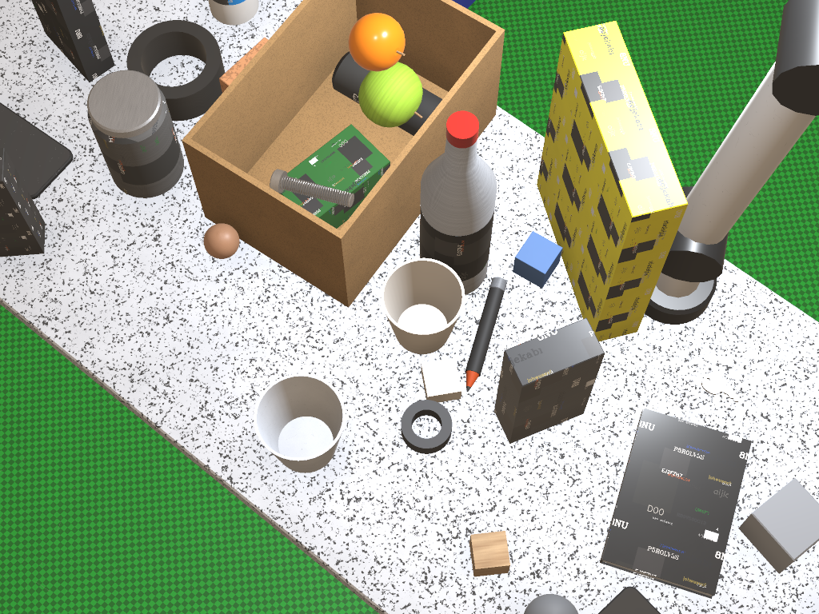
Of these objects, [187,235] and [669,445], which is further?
[187,235]

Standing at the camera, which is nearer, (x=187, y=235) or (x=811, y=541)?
(x=811, y=541)

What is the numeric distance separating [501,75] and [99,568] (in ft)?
4.025

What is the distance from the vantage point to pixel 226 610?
7.479ft

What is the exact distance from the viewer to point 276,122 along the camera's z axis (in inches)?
60.88

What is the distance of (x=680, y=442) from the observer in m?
1.409

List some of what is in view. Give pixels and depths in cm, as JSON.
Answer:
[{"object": "book", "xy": [677, 503], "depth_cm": 138.2}, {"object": "box", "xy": [607, 181], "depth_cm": 125.0}]

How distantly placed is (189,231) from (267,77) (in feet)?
0.658

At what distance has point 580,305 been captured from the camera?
1.479 metres

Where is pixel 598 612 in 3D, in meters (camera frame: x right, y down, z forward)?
(0.190, 0.307, 1.353)

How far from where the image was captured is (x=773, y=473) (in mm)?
1411

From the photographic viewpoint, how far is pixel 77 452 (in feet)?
7.846

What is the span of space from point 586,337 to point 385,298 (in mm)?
234

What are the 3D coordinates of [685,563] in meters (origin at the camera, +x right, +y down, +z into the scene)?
(0.278, 0.258, 1.357)

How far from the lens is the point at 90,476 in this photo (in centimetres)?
237.4

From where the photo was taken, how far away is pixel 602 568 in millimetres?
1371

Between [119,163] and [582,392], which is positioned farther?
[119,163]

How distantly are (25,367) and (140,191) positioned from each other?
3.423ft
